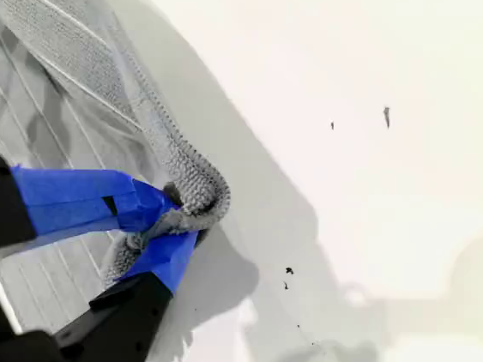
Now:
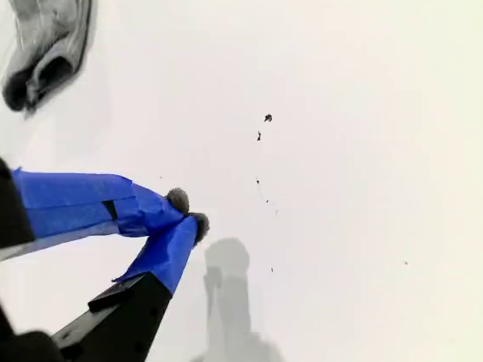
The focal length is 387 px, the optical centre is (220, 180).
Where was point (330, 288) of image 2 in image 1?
out of view
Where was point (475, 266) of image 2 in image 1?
out of view
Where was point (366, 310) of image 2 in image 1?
out of view
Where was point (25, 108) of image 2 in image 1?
out of view
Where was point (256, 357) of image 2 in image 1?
out of view
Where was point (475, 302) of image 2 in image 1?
out of view
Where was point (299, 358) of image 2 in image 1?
out of view
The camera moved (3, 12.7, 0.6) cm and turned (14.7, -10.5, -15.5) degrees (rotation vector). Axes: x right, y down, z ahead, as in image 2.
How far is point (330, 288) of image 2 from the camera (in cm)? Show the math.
Same point in image 1: out of view, so can't triangulate
Estimated depth ~ 12.5 cm
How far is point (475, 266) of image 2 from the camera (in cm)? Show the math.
Same point in image 1: out of view, so can't triangulate
Estimated depth ~ 10.3 cm
